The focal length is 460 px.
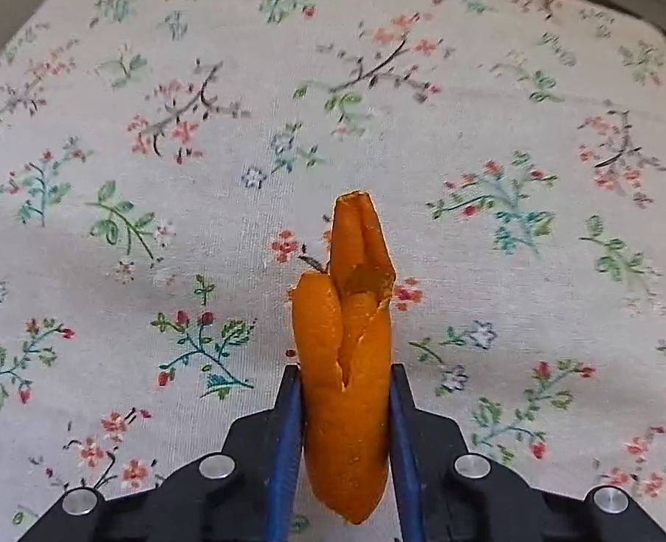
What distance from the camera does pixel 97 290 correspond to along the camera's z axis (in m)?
0.162

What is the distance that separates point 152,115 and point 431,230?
131mm

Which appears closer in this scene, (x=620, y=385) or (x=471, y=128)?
(x=620, y=385)

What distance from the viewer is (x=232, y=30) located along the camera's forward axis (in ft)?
0.649

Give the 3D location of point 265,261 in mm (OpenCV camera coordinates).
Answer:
(-24, -3, 160)

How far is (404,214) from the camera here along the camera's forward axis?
166 mm

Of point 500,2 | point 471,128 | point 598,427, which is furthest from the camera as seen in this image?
point 500,2

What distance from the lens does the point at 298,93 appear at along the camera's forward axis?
0.183 m

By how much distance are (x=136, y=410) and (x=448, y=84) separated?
185 millimetres

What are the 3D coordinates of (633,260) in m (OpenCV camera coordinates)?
(0.127, -0.004, 0.162)

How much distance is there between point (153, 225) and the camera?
16.6cm

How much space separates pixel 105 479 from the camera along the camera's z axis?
0.464 ft

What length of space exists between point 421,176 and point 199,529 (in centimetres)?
14.6

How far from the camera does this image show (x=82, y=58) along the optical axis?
20.7cm

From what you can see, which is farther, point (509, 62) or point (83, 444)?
point (509, 62)

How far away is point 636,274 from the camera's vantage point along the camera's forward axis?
16.0cm

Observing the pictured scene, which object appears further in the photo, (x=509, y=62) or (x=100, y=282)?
(x=509, y=62)

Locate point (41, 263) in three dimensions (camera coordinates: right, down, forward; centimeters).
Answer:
(-12.4, -0.3, 16.6)

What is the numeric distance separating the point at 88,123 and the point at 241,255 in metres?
0.109

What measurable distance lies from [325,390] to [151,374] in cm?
8.4

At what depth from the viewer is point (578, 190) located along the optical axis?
0.171 metres

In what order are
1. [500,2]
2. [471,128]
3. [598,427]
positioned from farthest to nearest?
[500,2] → [471,128] → [598,427]

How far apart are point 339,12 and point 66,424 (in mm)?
220
